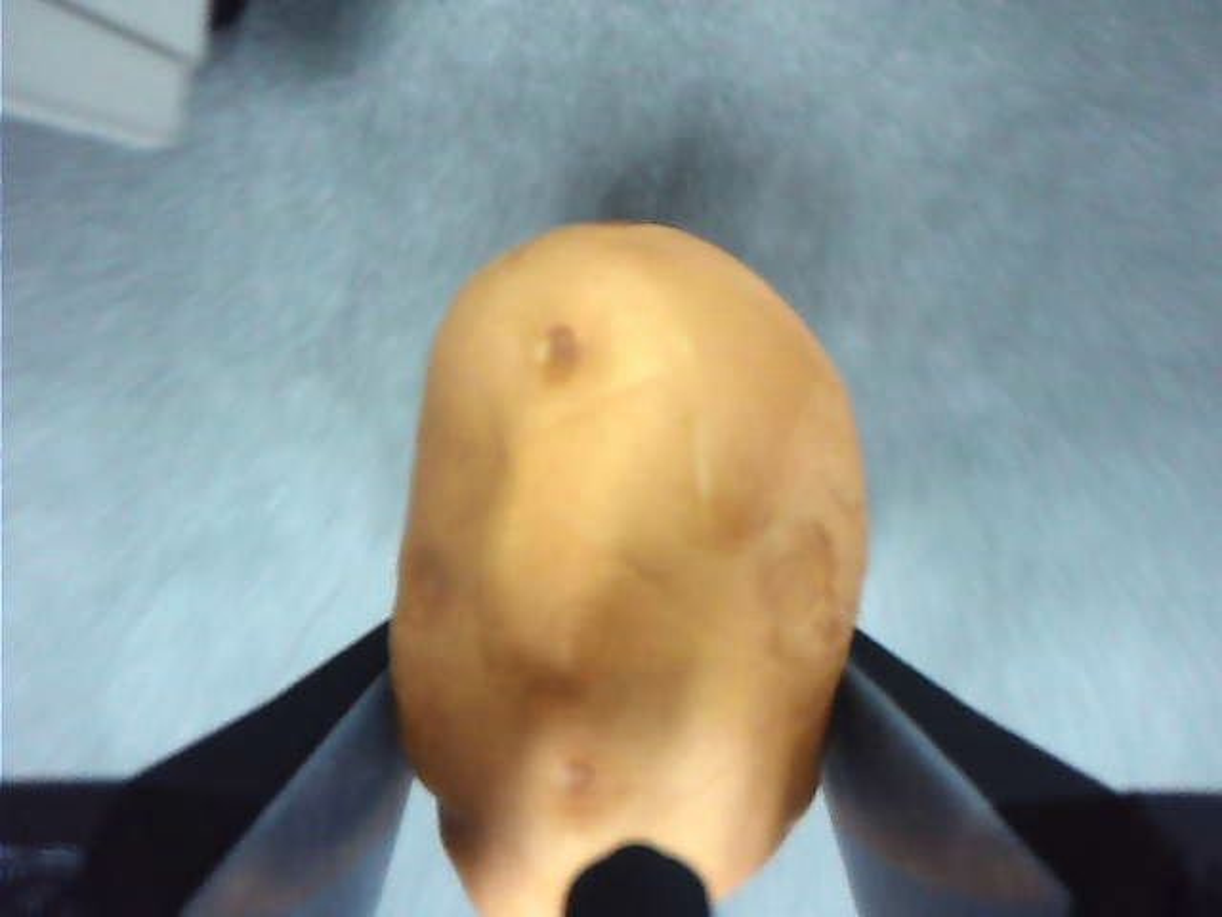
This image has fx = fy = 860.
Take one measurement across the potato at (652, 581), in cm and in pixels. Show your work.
Actual span: about 5.0 cm
Opposite edges: (404, 549), (856, 608)
Span in the image = sqrt((856 - 404)^2 + (608 - 549)^2) = 456 px
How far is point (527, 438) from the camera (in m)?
0.08
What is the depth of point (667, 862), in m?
0.06
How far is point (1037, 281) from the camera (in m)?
0.15
